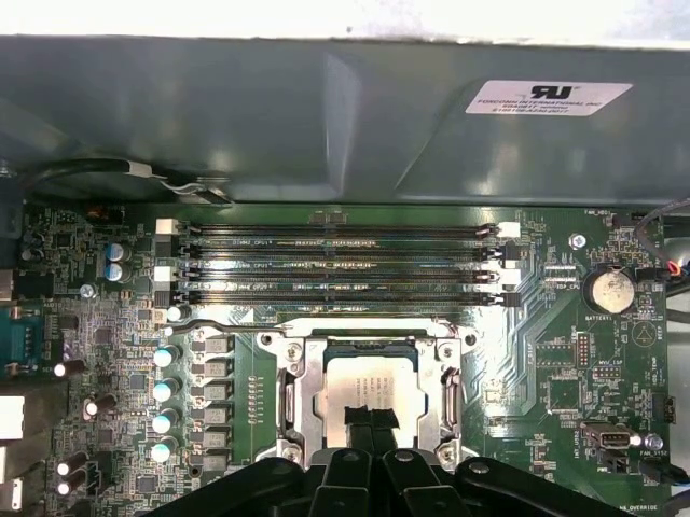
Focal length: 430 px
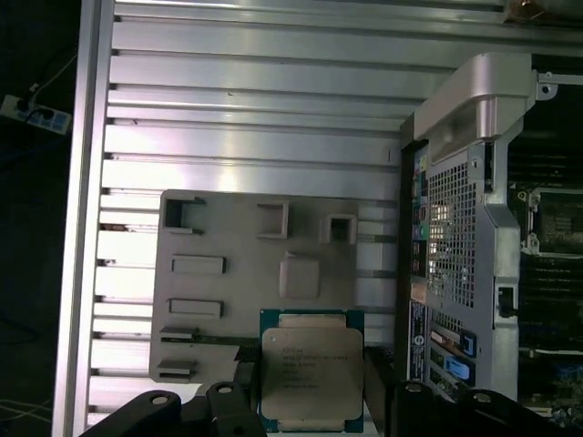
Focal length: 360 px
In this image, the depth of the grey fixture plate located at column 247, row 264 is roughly 39.3 centimetres.
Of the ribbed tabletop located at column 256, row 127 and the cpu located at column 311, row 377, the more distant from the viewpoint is the ribbed tabletop.
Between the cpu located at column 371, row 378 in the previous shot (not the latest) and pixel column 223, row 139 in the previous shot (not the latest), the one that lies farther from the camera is the cpu located at column 371, row 378 in the previous shot (not the latest).
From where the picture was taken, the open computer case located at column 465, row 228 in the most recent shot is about 27.8 centimetres away.
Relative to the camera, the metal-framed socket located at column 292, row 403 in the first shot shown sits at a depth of 19.1 centimetres.
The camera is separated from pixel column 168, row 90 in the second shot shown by 40.7 centimetres.
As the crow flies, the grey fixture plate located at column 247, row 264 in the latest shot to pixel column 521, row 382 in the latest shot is 32.0 centimetres.
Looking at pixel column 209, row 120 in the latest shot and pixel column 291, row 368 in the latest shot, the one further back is pixel column 209, row 120 in the latest shot.
